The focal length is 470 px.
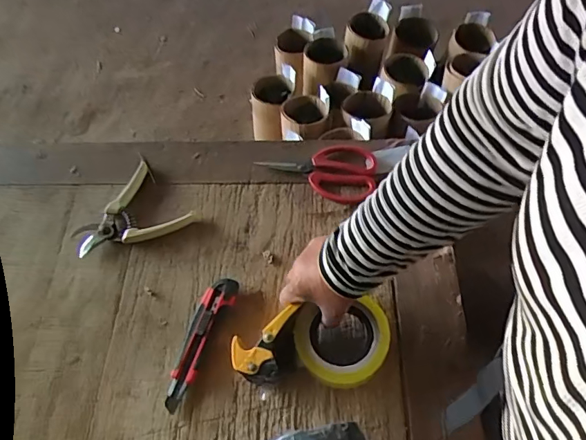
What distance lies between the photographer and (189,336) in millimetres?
589

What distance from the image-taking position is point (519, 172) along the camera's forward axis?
0.35 metres

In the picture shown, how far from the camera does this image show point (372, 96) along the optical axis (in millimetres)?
1228

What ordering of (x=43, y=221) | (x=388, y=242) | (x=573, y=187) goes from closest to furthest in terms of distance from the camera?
(x=573, y=187)
(x=388, y=242)
(x=43, y=221)

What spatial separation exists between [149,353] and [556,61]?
53.9 cm

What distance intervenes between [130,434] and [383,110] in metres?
0.96

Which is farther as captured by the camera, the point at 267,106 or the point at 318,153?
the point at 267,106

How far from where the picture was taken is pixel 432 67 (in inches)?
52.80

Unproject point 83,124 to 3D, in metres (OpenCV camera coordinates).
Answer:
(-0.786, -0.360, 1.749)

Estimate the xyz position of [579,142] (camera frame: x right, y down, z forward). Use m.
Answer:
(0.125, -0.034, 0.204)

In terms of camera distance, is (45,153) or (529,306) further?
(45,153)

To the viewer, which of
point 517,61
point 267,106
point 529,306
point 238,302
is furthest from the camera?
point 267,106

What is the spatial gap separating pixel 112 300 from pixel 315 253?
11.69 inches

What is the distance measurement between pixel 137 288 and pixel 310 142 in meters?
0.34

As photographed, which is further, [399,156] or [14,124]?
[14,124]

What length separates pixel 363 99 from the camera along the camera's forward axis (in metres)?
1.21

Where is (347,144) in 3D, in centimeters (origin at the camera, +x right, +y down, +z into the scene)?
(8.8, -12.1, 74.3)

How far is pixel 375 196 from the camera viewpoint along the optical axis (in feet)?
1.54

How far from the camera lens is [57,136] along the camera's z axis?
1.72m

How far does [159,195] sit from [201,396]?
317 millimetres

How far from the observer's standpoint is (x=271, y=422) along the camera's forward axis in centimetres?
55.3

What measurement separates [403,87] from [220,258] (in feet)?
2.65

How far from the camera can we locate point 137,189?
0.72 meters
